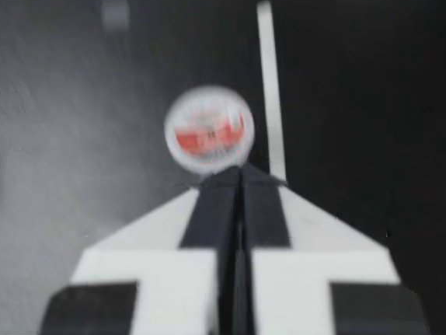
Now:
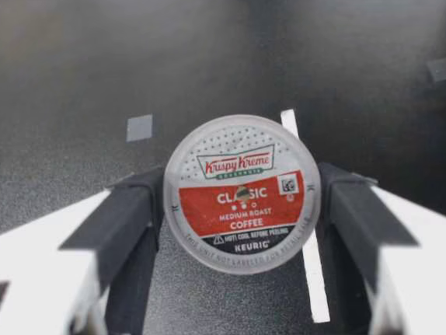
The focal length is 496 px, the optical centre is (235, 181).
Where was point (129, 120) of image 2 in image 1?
[103, 2]
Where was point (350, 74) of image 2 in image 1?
out of view
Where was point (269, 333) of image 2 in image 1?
hidden
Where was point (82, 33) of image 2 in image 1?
out of view
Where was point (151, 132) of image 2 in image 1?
[125, 20]
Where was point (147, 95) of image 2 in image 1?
out of view
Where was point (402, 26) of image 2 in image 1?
out of view
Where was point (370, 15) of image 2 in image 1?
out of view
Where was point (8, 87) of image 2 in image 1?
out of view
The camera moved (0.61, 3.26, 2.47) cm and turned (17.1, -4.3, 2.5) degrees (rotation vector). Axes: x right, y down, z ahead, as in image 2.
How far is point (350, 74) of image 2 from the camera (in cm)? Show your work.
In image 1: out of view, so can't triangulate
Estimated depth ≈ 34.4 cm
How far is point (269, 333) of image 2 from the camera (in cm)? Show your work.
In image 1: hidden, so can't triangulate
Estimated depth ≈ 25.8 cm
